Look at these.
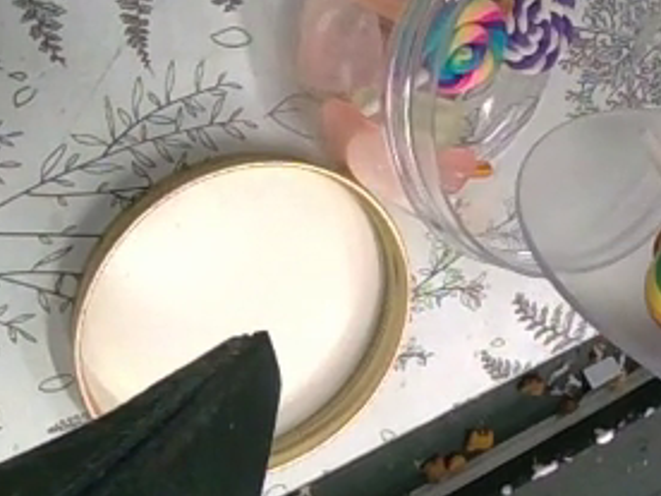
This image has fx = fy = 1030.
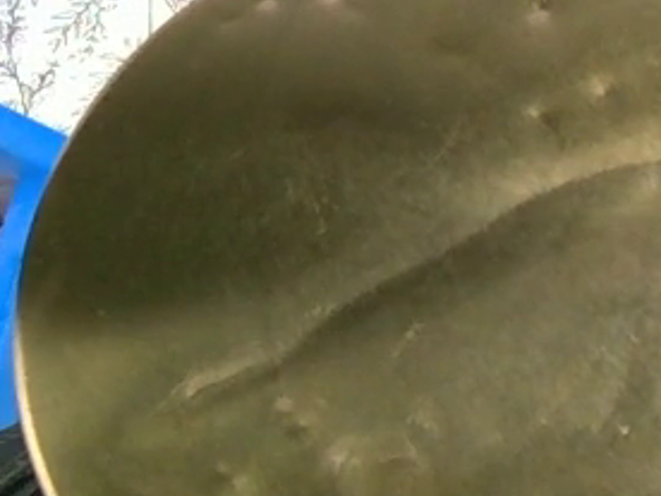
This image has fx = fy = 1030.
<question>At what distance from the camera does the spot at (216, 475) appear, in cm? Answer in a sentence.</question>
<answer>In camera coordinates, the spot at (216, 475) has a depth of 8.3 centimeters.</answer>
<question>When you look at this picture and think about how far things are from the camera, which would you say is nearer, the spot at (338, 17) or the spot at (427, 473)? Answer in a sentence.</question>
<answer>The spot at (338, 17) and the spot at (427, 473) differ in depth, and the closer of them is the spot at (427, 473).</answer>
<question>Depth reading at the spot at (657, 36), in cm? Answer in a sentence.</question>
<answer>Looking through the camera, the spot at (657, 36) is about 9.5 centimeters away.</answer>
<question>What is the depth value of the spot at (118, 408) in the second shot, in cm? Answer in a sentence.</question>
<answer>The spot at (118, 408) in the second shot is at a depth of 8.7 centimeters.</answer>
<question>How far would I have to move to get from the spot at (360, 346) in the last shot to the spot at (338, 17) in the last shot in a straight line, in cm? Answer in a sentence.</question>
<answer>The spot at (338, 17) in the last shot lies at a distance from the spot at (360, 346) in the last shot of about 3.5 centimeters.</answer>
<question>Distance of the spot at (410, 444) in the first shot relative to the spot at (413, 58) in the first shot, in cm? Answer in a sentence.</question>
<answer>The distance of the spot at (413, 58) in the first shot from the spot at (410, 444) in the first shot is about 13.3 centimeters.</answer>
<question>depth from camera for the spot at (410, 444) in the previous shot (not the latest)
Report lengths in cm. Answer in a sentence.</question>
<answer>The spot at (410, 444) in the previous shot (not the latest) is at a depth of 32.8 centimeters.</answer>
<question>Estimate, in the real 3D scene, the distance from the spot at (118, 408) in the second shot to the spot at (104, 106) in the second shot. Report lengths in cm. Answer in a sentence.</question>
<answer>distance from the spot at (118, 408) in the second shot to the spot at (104, 106) in the second shot is roughly 3.0 centimeters</answer>
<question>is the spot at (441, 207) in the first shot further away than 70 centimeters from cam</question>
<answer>no</answer>
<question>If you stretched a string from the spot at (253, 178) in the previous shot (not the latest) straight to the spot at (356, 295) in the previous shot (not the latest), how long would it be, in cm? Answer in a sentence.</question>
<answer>The distance separating the spot at (253, 178) in the previous shot (not the latest) and the spot at (356, 295) in the previous shot (not the latest) is roughly 4.7 centimeters.</answer>
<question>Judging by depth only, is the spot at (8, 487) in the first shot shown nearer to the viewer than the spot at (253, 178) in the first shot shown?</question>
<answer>yes</answer>
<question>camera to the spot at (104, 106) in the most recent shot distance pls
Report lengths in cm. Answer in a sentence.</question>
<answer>The z-distance from the camera to the spot at (104, 106) in the most recent shot is 10.2 centimeters.</answer>
